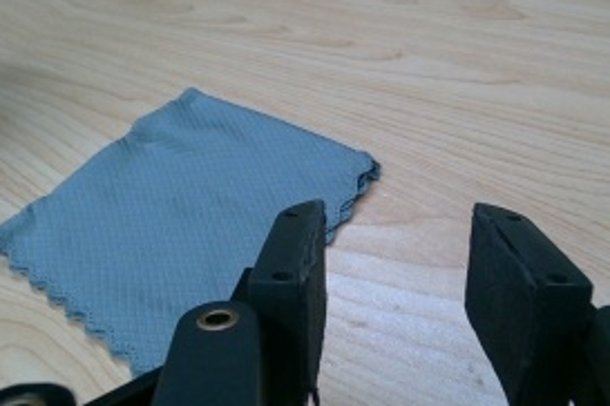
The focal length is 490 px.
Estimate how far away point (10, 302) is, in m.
0.189
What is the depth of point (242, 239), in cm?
19.2
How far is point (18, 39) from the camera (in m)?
0.342
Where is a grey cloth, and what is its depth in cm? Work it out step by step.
Pixel: (137, 242)
Edge pixels: (66, 307), (301, 130)
Size in the image = sqrt((301 - 66)**2 + (307 - 130)**2) = 294 px
True size ~ 12.1 cm
Depth = focal length * true size / size in the image = 490 * 12.1 / 294 = 20.2 cm
